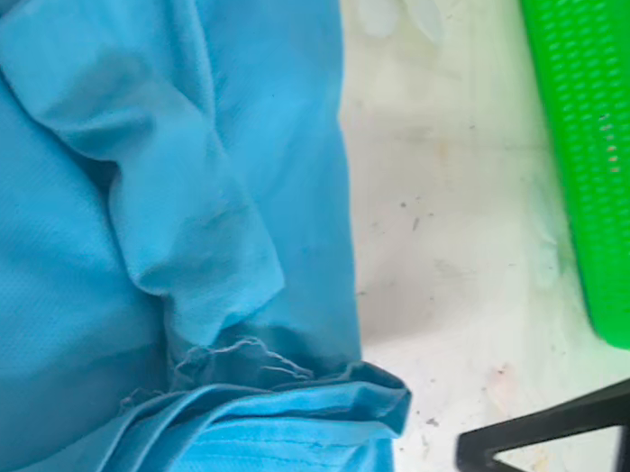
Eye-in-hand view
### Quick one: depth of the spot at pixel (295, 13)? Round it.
29 centimeters

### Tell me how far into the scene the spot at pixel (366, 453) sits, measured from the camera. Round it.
28 centimeters

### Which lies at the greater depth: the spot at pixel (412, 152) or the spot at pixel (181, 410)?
the spot at pixel (412, 152)

